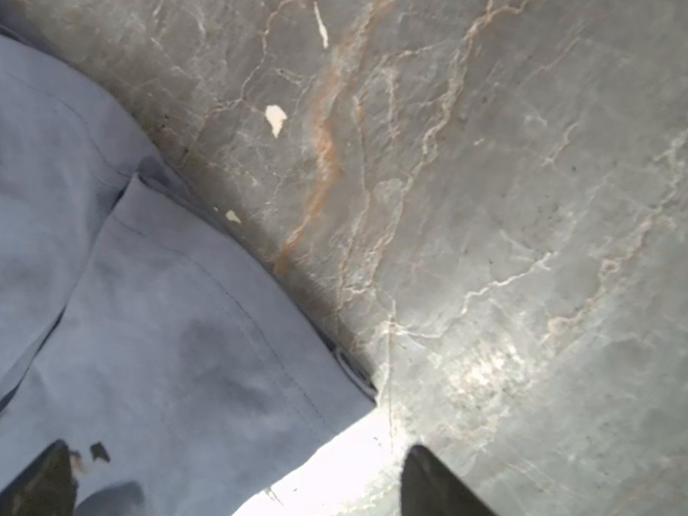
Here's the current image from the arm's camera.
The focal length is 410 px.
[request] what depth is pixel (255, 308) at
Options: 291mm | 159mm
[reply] 159mm
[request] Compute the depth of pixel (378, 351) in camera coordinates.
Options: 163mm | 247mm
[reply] 163mm
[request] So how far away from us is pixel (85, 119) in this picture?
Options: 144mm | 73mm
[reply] 144mm
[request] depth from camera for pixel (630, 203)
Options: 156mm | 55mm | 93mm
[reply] 156mm
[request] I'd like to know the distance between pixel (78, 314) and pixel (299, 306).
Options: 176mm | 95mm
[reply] 95mm
